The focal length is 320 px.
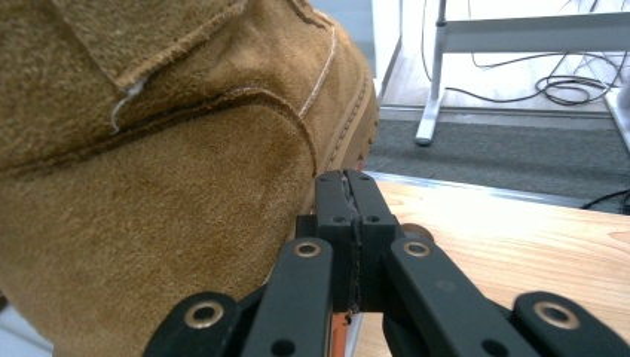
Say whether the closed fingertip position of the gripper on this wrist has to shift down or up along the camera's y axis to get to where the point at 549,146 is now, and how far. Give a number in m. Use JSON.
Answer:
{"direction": "up", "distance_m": 0.132}

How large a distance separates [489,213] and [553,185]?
1.029 meters

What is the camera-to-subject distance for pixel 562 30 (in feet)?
4.139

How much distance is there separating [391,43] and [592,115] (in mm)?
1018

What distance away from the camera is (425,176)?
128.3cm

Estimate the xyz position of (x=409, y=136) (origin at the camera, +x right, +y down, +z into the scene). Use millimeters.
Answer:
(435, -191, 1477)

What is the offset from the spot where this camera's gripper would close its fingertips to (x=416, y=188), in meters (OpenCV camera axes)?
(0.119, 0.006, 0.290)

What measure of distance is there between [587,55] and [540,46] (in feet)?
2.120

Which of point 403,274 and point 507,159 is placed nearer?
point 403,274

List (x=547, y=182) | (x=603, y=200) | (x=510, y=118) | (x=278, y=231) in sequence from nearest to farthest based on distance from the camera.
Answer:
1. (x=278, y=231)
2. (x=603, y=200)
3. (x=547, y=182)
4. (x=510, y=118)

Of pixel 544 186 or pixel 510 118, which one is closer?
pixel 544 186

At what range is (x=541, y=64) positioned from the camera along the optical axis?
1.717 metres

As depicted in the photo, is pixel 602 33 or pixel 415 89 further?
pixel 415 89

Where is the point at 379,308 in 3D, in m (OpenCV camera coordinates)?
(0.017, 0.033, 0.082)

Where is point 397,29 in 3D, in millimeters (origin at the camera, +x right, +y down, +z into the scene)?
(517, -923, 1996)

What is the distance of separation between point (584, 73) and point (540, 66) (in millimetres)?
198

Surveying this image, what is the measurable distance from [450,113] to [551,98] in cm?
46.2

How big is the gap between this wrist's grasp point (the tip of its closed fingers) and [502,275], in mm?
268

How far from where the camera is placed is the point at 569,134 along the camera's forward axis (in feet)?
4.307

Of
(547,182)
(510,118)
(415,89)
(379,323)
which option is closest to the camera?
(379,323)

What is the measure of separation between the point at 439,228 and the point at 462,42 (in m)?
1.364

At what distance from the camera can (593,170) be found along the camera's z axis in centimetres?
116.1

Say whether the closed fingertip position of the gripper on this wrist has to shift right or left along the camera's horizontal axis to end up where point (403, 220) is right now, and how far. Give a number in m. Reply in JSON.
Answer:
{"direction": "right", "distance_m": 0.093}

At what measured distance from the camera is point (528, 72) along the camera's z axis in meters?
1.696

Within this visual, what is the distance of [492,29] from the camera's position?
1351 mm

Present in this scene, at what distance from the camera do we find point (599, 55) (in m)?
1.682

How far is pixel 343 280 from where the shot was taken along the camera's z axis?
3.25 inches
